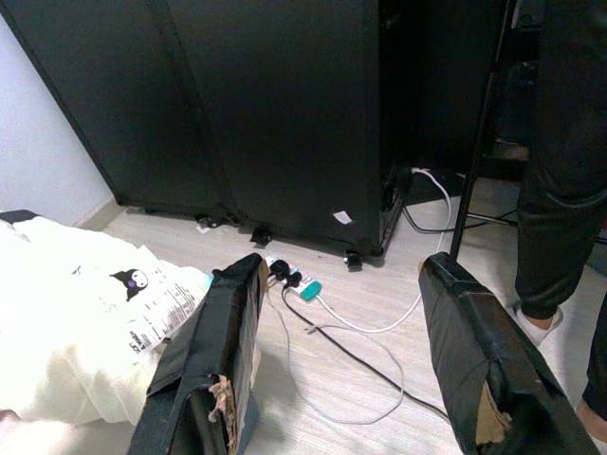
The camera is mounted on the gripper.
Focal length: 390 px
The estimated depth of the surface at (587, 97) from the camera is 45.0 centimeters.
Of the surface at (295, 51) and the surface at (84, 299), the more remote from the camera is the surface at (295, 51).
Taking depth into account, the surface at (295, 51) and the surface at (587, 97) are 43.2 centimeters apart.
Of the two, the surface at (351, 405) and the surface at (23, 266), the farther is the surface at (351, 405).
